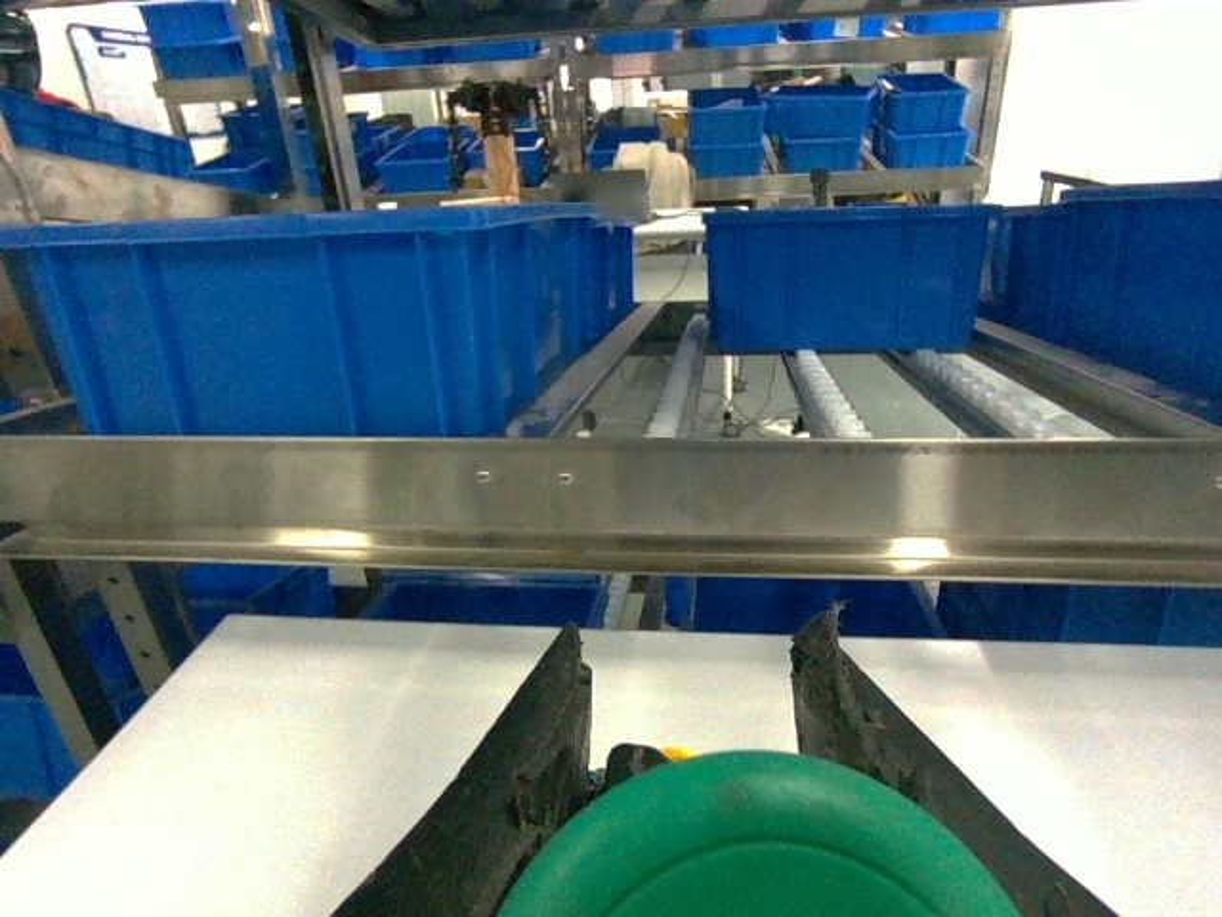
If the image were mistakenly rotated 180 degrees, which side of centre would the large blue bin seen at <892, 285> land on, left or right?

left

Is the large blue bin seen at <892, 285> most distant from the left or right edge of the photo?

left

